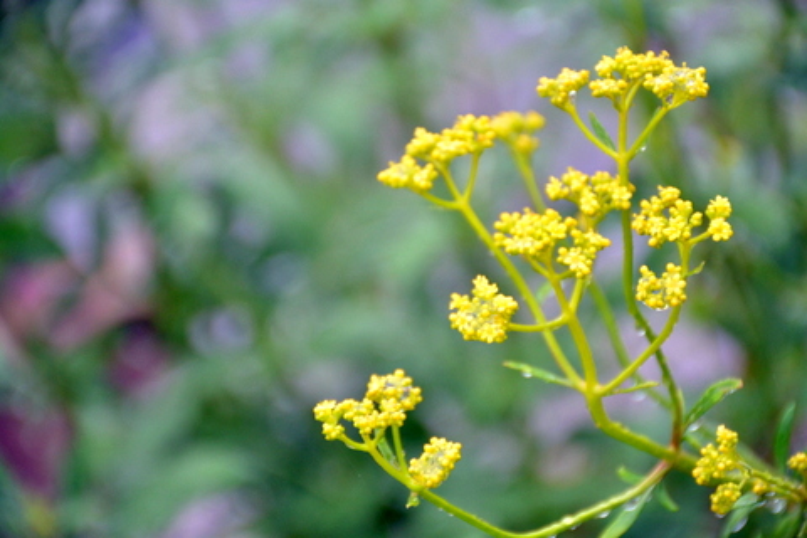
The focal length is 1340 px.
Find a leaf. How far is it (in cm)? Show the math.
Pixel: (784, 437)
Opposite edges: (779, 468), (791, 402)
Apparent size = √((791 - 779)² + (468 - 402)²) = 67 px
Actual size ≈ 1.2 cm
Distance = focal length · actual size / apparent size = 1340 · 1.2 / 67 = 24.0 cm
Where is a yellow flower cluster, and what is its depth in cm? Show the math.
Pixel: (458, 145)
Opposite edges: (379, 177), (542, 116)
Apparent size = √((542 - 379)² + (177 - 116)²) = 174 px
Actual size ≈ 3.1 cm
Distance = focal length · actual size / apparent size = 1340 · 3.1 / 174 = 23.9 cm
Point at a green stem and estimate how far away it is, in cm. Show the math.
Pixel: (520, 288)
Opposite edges: (463, 200), (579, 382)
Apparent size = √((579 - 463)² + (382 - 200)²) = 216 px
Actual size ≈ 3.7 cm
Distance = focal length · actual size / apparent size = 1340 · 3.7 / 216 = 23.0 cm
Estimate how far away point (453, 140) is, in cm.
24.3
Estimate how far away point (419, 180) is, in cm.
23.8
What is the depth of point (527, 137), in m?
0.272
